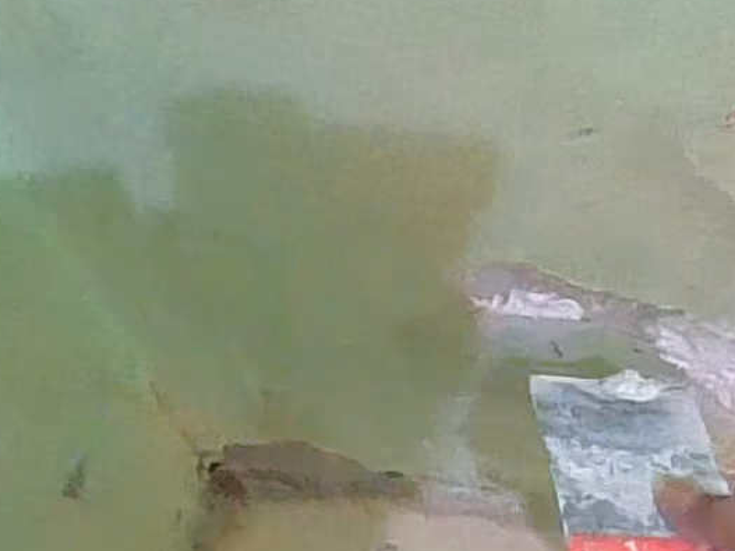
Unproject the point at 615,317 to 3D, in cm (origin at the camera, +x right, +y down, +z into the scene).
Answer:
(12.0, 2.0, 43.1)

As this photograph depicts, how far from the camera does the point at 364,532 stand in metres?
0.644

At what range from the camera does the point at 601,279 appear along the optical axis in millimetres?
410

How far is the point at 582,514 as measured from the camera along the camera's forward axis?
347 millimetres

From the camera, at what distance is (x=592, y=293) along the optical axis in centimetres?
42.0

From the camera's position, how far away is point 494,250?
1.351ft

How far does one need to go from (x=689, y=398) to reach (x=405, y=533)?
287 mm

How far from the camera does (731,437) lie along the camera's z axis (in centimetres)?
51.1

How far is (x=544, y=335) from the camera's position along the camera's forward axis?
17.74 inches

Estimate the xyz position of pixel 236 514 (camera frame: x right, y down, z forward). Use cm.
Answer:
(-8.8, 16.8, 66.0)

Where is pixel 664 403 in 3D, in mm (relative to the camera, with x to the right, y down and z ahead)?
(137, 59, 405)

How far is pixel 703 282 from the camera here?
0.389 m

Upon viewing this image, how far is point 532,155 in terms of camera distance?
0.378 metres
